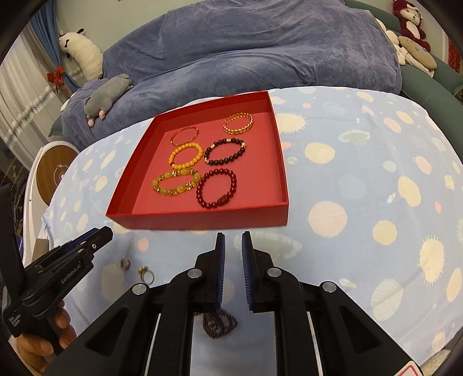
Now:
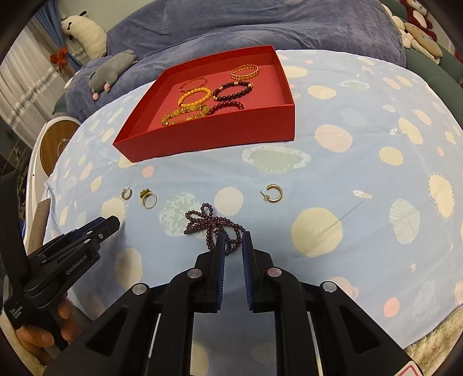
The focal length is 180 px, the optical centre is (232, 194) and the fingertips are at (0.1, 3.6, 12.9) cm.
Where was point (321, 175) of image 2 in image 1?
[310, 266]
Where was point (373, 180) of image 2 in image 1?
[361, 266]
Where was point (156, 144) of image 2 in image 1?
[149, 220]
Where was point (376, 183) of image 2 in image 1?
[364, 268]
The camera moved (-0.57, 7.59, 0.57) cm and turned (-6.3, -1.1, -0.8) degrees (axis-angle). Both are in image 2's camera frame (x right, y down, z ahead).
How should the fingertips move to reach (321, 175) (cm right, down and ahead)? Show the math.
Match in image 1: (310, 266)
Lens distortion: too large to triangulate
Depth by eye: about 16.3 cm
Right of the camera: about 8.9 cm
Down from the camera: about -1.9 cm
From the fingertips = (right, down, depth) - fingertips = (8.9, -1.9, 16.3) - (0.1, 3.6, 12.9) = (8.8, -5.5, 3.4) cm
If I closed now, would that point be between the fingertips? no
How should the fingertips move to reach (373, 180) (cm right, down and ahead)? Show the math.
Match in image 1: (361, 266)
Lens distortion: too large to triangulate
Depth by eye: about 14.3 cm
Right of the camera: about 14.5 cm
Down from the camera: about -1.4 cm
From the fingertips = (right, down, depth) - fingertips = (14.5, -1.4, 14.3) - (0.1, 3.6, 12.9) = (14.4, -5.0, 1.4) cm
If I closed now, would that point be between the fingertips? no
